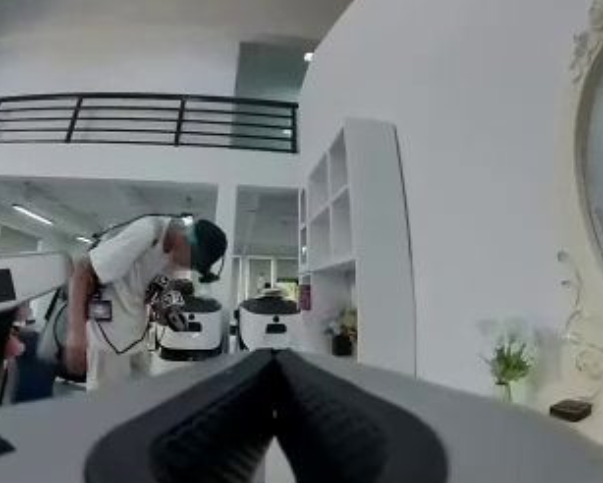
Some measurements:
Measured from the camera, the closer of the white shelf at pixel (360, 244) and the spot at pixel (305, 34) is the white shelf at pixel (360, 244).
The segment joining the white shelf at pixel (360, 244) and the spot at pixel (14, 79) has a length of five hundred sixty-one centimetres.
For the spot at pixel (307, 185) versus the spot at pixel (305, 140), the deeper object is the spot at pixel (305, 140).
